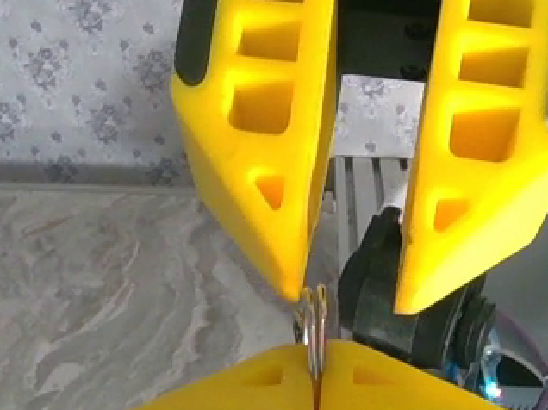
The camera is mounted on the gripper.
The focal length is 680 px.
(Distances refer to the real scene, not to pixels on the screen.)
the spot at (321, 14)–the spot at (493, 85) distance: 3 cm
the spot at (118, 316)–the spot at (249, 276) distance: 11 cm
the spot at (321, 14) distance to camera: 11 cm
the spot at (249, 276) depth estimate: 59 cm
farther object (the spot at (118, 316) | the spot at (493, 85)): the spot at (118, 316)
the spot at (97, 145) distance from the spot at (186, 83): 68 cm
